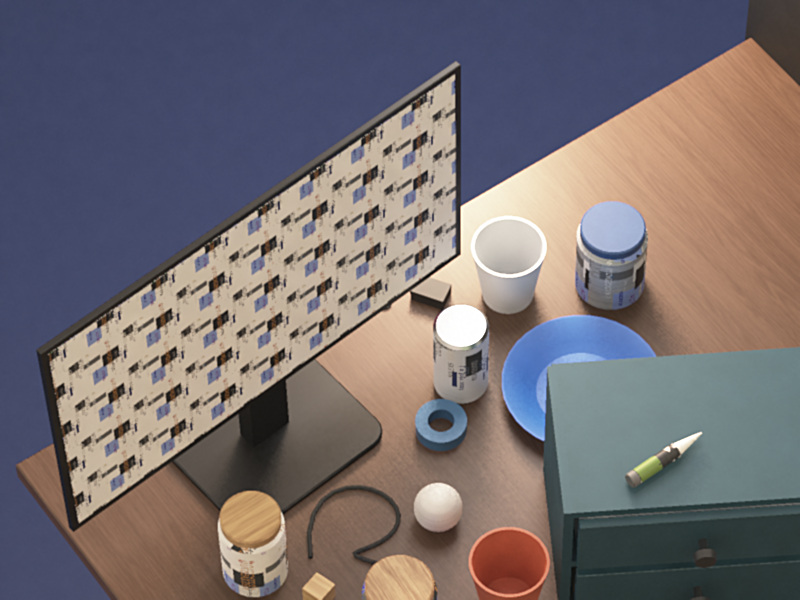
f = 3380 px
How much jaw opening does the can @ column 460, row 353 require? 0.06 m
